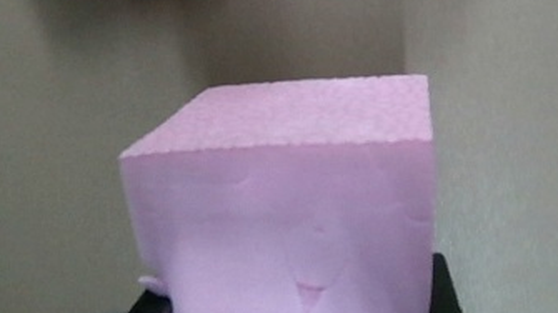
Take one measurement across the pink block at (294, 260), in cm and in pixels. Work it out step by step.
True span ~ 5.6 cm
Opposite edges: (149, 268), (430, 254)
Apparent span = sqrt((430 - 149)**2 + (268 - 254)**2) = 281 px
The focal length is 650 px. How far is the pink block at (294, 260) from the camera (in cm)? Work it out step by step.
Depth = focal length * true span / apparent span = 650 * 5.6 / 281 = 13.0 cm
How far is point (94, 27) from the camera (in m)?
0.208
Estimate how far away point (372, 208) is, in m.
0.121
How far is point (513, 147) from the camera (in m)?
0.215
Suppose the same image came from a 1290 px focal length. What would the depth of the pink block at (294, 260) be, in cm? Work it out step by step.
Depth = focal length * true span / apparent span = 1290 * 5.6 / 281 = 25.7 cm
